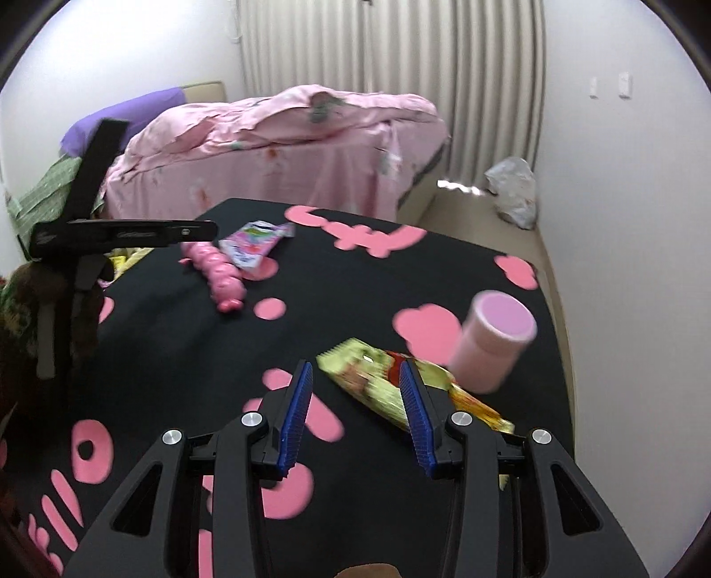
Operator: Judging from the image, how far is the surface at 236,436 from the surface at 446,170, in inches? A rough figure will do.
Robot: Roughly 92 inches
Operator: how far is it the surface at 557,204 to the surface at 226,100
Answer in inches. A rough figure will do.
Robot: Roughly 113 inches
Operator: Estimate the camera's range to the surface at 557,204. Answer in inches. A rough figure will do.
Robot: Roughly 43 inches
Operator: quick q: the surface at 144,187 farther from cam than the surface at 399,145? Return a boolean.
Robot: True
Operator: Give the 3D distance separating the surface at 399,145 and the surface at 144,187. Answer in inches. A rough figure will do.
Robot: Roughly 38 inches
Operator: Which of these is closer to the viewer: the surface at 446,170 or the surface at 558,163?
Robot: The surface at 558,163
Operator: Which one is less deep in the scene, the surface at 236,436 or the surface at 226,100?
Robot: The surface at 236,436
